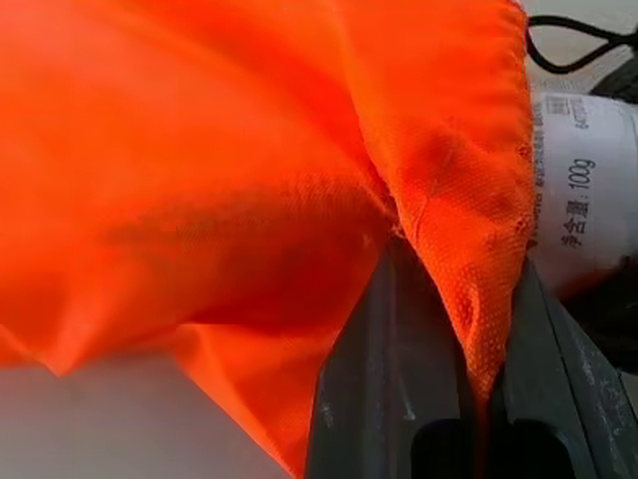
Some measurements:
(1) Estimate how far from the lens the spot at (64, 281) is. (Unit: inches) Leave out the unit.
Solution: 4.7
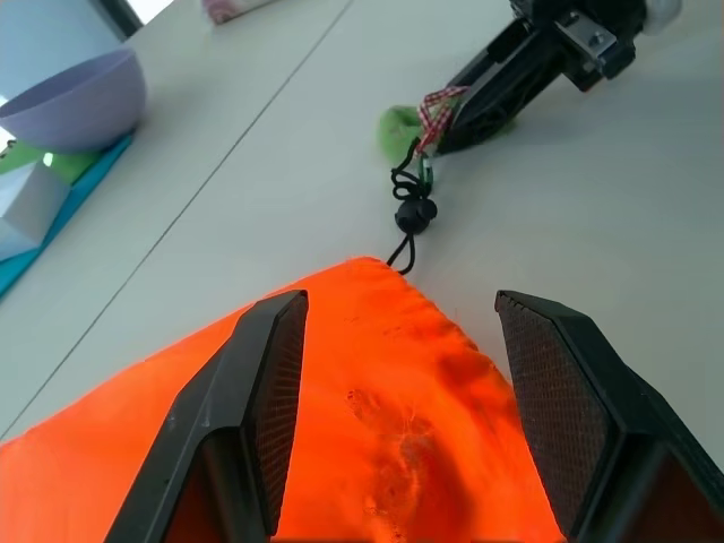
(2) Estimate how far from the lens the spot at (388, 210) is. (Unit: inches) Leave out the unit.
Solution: 9.0
